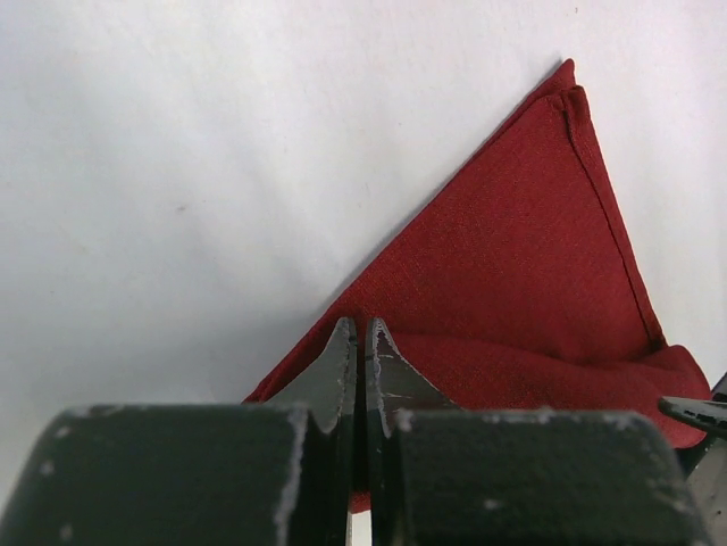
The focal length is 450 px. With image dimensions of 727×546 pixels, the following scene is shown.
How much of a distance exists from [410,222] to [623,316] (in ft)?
0.538

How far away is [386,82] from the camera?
156mm

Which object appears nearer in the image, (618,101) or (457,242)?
(457,242)

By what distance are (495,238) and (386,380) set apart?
0.114 meters

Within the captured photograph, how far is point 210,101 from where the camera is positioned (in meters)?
0.124

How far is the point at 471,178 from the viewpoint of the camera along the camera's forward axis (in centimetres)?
17.9

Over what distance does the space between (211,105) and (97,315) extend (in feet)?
0.211

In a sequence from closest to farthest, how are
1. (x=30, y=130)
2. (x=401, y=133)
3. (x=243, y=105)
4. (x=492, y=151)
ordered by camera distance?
(x=30, y=130) → (x=243, y=105) → (x=401, y=133) → (x=492, y=151)

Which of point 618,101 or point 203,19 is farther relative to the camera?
point 618,101

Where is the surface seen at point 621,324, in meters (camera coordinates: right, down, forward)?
(0.149, 0.030, 0.252)

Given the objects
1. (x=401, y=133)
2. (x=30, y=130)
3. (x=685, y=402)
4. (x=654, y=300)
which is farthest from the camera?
(x=654, y=300)

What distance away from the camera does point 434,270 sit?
17.0 cm

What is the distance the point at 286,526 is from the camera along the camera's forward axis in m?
0.031

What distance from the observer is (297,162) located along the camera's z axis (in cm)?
14.0

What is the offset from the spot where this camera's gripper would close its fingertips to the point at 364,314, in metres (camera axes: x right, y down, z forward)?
(0.002, -0.003, 0.005)

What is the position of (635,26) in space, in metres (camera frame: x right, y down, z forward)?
(0.151, -0.136, 0.243)

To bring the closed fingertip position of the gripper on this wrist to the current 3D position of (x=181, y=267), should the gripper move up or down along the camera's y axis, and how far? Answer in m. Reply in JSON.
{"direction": "up", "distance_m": 0.019}

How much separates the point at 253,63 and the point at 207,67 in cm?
1.4

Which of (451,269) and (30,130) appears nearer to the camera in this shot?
(30,130)

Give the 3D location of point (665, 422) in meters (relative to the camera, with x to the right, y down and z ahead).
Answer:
(0.162, 0.080, 0.233)

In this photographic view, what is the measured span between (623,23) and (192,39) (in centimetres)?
23.1

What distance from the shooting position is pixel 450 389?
173mm

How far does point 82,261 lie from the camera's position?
0.360 ft

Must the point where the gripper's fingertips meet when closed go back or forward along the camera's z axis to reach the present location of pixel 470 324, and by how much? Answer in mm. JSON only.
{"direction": "forward", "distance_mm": 32}

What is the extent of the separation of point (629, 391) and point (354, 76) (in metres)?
0.206

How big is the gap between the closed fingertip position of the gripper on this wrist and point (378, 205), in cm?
4.3

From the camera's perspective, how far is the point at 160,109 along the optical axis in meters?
0.117
